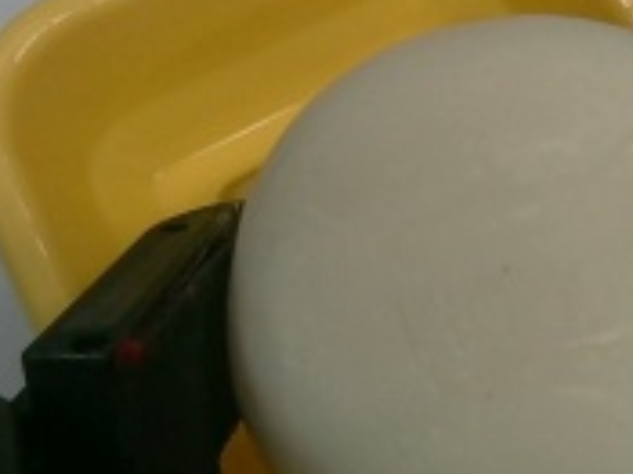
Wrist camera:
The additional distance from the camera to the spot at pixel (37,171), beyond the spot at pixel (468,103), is 1.2 in.
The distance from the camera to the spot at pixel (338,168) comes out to 3.1 in.
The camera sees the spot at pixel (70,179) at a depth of 4.8 in.
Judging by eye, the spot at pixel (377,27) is 5.3 in from the camera.
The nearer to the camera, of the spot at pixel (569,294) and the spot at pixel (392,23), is the spot at pixel (569,294).
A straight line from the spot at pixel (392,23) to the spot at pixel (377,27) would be 0.1 in long.
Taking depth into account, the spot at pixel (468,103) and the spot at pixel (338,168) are 0.6 in apart.
